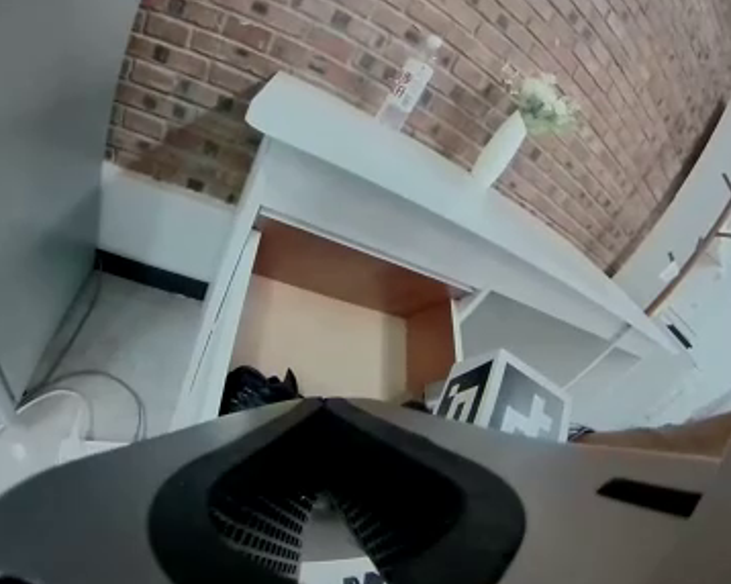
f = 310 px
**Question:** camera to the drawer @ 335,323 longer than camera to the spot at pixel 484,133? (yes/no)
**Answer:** No.

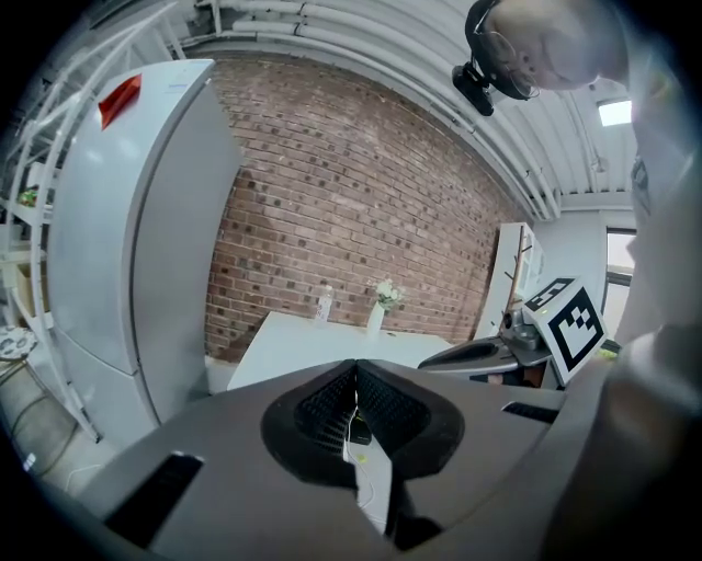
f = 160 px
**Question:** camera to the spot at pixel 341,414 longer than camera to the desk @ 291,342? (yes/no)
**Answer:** No.

